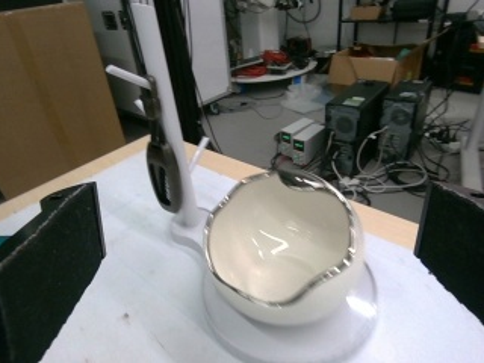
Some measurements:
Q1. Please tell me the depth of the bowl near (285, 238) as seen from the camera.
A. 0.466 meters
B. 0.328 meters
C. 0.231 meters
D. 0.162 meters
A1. B

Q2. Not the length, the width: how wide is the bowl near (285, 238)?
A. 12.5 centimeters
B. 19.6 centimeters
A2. A

